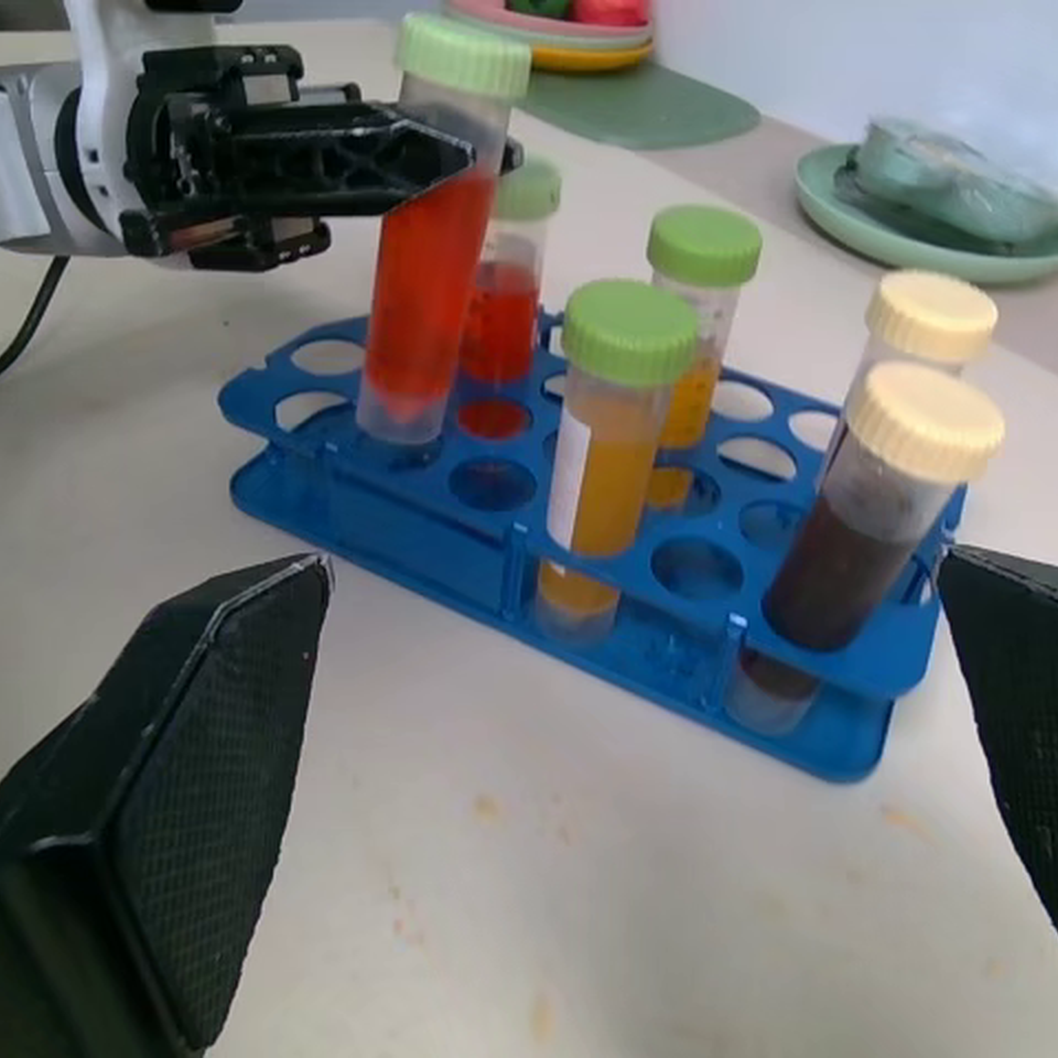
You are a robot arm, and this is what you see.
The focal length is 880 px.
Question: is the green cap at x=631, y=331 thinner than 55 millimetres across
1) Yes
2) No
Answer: 1) Yes

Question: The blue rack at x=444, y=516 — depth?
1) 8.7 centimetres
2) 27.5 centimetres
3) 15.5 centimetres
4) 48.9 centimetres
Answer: 2) 27.5 centimetres

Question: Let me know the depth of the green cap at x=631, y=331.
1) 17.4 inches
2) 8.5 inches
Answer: 2) 8.5 inches

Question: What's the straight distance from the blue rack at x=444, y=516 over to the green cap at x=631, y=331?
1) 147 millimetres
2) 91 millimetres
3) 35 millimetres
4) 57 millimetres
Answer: 2) 91 millimetres

